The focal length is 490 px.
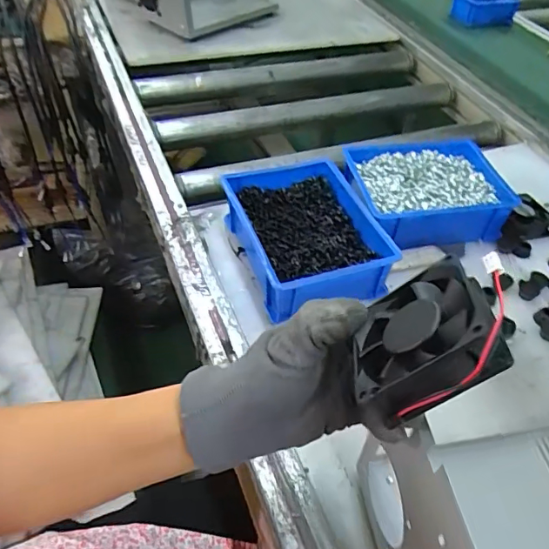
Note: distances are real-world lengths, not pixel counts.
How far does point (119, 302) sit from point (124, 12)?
72.2 centimetres

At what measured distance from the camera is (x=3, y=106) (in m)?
1.26

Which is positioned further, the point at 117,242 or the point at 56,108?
the point at 117,242

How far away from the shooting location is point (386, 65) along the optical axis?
1062 mm

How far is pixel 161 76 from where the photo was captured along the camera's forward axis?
0.92m

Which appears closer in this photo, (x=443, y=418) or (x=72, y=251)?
(x=443, y=418)

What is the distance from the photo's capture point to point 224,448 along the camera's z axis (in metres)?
0.29

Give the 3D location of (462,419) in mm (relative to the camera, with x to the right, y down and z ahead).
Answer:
(187, 144, 470)

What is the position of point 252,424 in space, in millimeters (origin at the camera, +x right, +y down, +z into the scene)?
(-12, 86, 280)

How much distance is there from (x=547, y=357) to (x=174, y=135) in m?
0.64

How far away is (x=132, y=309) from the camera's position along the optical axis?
141.4cm

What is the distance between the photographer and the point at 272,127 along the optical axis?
88.6 centimetres

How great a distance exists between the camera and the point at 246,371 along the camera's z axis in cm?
28.4

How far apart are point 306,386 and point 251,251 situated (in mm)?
335

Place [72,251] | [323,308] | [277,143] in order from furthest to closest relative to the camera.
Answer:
[72,251], [277,143], [323,308]

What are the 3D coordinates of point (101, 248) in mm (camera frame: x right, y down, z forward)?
(-461, -68, 1374)

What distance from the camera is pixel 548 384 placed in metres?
0.48

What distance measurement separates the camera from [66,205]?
1265 millimetres

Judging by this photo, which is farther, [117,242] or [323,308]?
[117,242]

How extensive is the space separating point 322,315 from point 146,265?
47.49 inches

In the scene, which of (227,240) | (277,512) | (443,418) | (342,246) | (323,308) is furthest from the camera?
(227,240)

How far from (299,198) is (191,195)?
0.626 ft

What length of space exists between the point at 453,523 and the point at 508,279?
330mm
